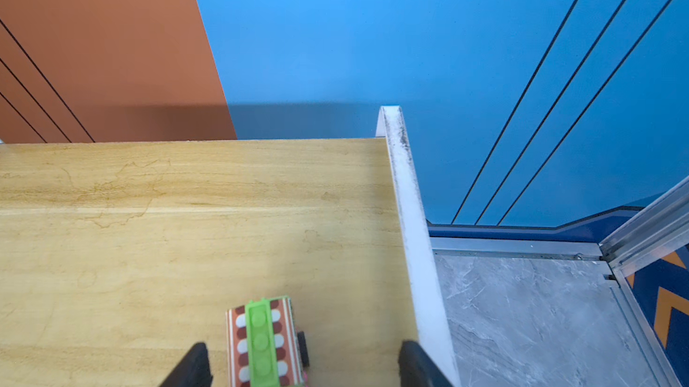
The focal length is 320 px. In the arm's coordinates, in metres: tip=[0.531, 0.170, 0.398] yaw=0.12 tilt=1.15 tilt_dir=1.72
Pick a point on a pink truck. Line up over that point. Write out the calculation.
Pink truck: pixel (271, 367)
Spot straight below the gripper: (312, 378)
Error right in the image ≈ -0.013 m
Error up in the image ≈ 0.002 m
Image right, in the arm's axes = (cos(yaw), sin(yaw)) = (cos(0.12), sin(0.12)) = (0.993, 0.120)
Image up, in the arm's axes = (-sin(yaw), cos(yaw)) = (-0.120, 0.993)
Move = error right · image right + error up · image up = -0.013 · (0.993, 0.120) + 0.002 · (-0.120, 0.993) = (-0.013, 0.000) m
Target = tip + move = (0.531, 0.170) + (-0.013, 0.000) = (0.518, 0.170) m
Length of the move = √((-0.013)² + 0.000²) = 0.013 m
Already lined up (within 0.02 m)? 0.013 < 0.02, so yes
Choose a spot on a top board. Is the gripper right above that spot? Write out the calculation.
Top board: pixel (83, 254)
Spot straight below the gripper: (312, 378)
Error right in the image ≈ -0.126 m
Error up in the image ≈ 0.058 m
Image right, in the arm's axes = (cos(yaw), sin(yaw)) = (cos(0.12), sin(0.12)) = (0.993, 0.120)
Image up, in the arm's axes = (-sin(yaw), cos(yaw)) = (-0.120, 0.993)
Move = error right · image right + error up · image up = -0.126 · (0.993, 0.120) + 0.058 · (-0.120, 0.993) = (-0.132, 0.042) m
Target = tip + move = (0.531, 0.170) + (-0.132, 0.042) = (0.399, 0.212) m
Length of the move = √((-0.132)² + 0.042²) = 0.139 m
Lined up (within 0.02 m)? 0.139 ≥ 0.02, so no
